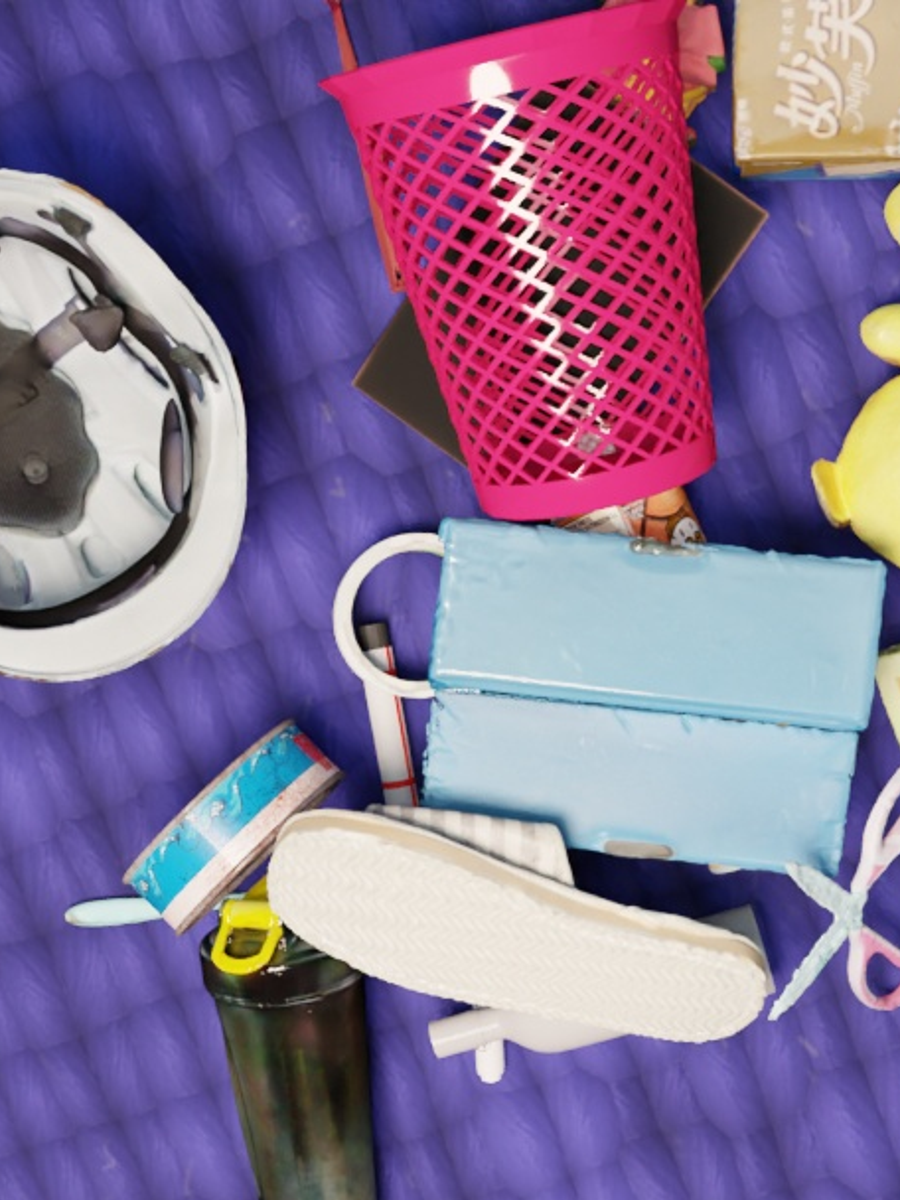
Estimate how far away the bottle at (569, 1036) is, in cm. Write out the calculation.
Edges: (436, 1056), (760, 932)
Physical size across the line of sight ≈ 19.8 cm
Apparent size = √((760 − 436)² + (1056 − 932)²) = 347 px
Focal length ≈ 1810 px
Distance = focal length × physical size ÷ apparent size = 1810 × 19.8 ÷ 347 = 103.3 cm
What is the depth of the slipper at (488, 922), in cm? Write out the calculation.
Edges: (269, 869), (771, 973)
Physical size across the line of sight ≈ 27.3 cm
Apparent size = √((771 − 269)² + (973 − 869)²) = 513 px
Distance = focal length × physical size ÷ apparent size = 1810 × 27.3 ÷ 513 = 96.3 cm
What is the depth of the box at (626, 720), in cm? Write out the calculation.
Edges: (426, 676), (868, 720)
Physical size across the line of sight ≈ 23.1 cm
Apparent size = √((868 − 426)² + (720 − 676)²) = 444 px
Distance = focal length × physical size ÷ apparent size = 1810 × 23.1 ÷ 444 = 94.2 cm
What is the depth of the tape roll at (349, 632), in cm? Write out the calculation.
Edges: (409, 532), (397, 698)
Physical size across the line of sight ≈ 9.5 cm
Apparent size = √((409 − 397)² + (698 − 532)²) = 166 px
Distance = focal length × physical size ÷ apparent size = 1810 × 9.5 ÷ 166 = 103.6 cm
